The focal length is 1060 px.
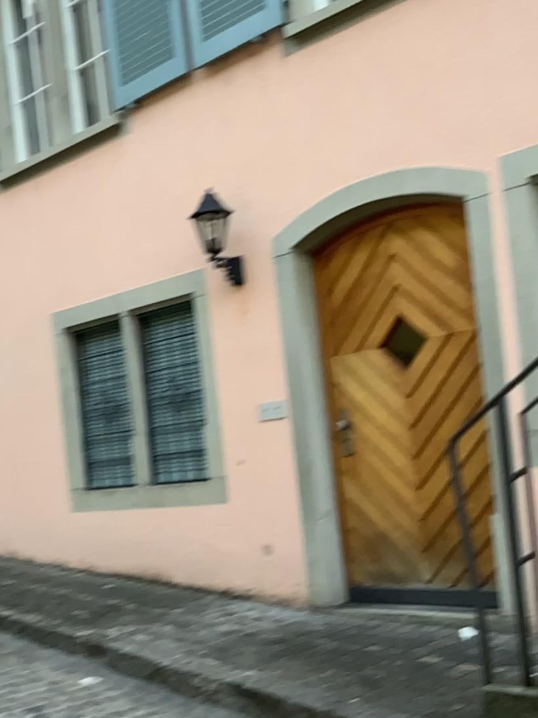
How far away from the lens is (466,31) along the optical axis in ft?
16.8

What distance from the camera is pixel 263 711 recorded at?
14.0 ft

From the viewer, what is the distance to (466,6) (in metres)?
5.11

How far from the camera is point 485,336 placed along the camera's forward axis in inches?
197

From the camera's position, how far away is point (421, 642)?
4.74m

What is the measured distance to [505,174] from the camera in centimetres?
490

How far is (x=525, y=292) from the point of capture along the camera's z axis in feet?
16.0

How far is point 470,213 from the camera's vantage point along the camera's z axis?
509 cm
